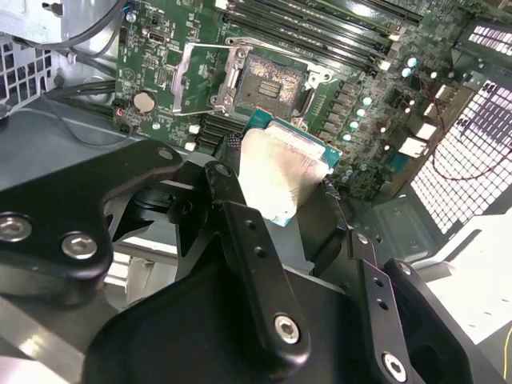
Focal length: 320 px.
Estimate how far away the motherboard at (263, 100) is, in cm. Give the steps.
Actual size ≈ 32.8 cm
Opposite edges: (115, 100), (468, 100)
Apparent size = 468 - 115 = 353 px
Distance from the camera = focal length × actual size / apparent size = 320 × 32.8 / 353 = 29.7 cm
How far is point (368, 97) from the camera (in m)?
0.30
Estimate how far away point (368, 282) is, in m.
0.09
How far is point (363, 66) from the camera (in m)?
0.29
